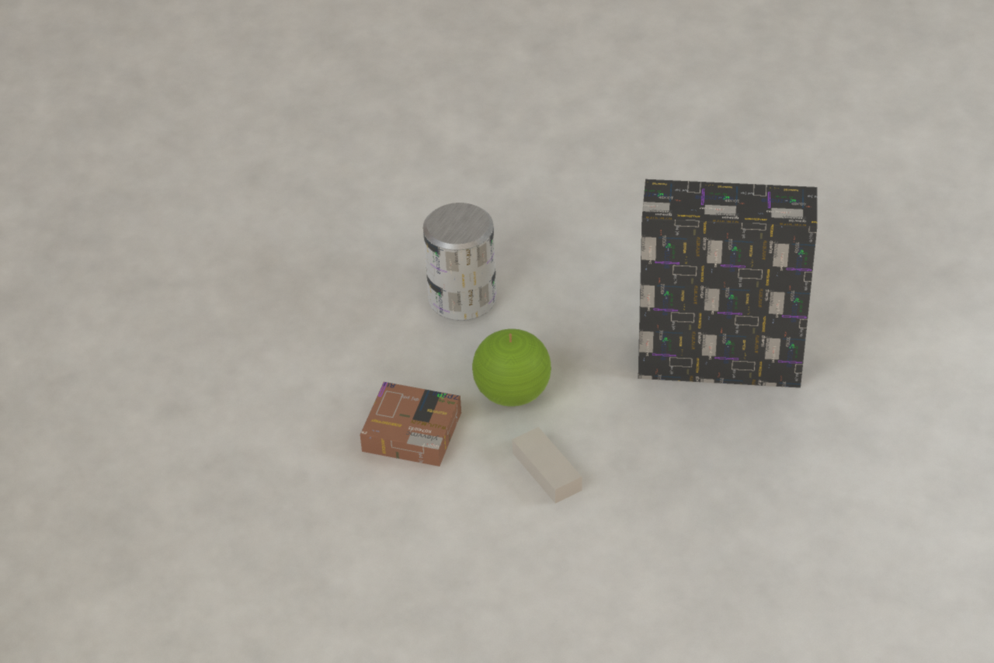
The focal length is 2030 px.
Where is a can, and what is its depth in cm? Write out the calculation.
Position in the image: (460, 261)
Opposite edges: (457, 202), (463, 319)
Apparent size = √((463 - 457)² + (319 - 202)²) = 117 px
True size ≈ 12.6 cm
Distance from the camera = focal length · true size / apparent size = 2030 · 12.6 / 117 = 218.6 cm
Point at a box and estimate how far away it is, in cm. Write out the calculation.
Position in the image: (725, 282)
Opposite edges: (641, 279), (810, 287)
Apparent size = √((810 - 641)² + (287 - 279)²) = 169 px
True size ≈ 16.6 cm
Distance from the camera = focal length · true size / apparent size = 2030 · 16.6 / 169 = 199.4 cm
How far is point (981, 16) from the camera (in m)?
2.541
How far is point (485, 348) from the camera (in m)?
2.052
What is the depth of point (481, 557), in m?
1.945
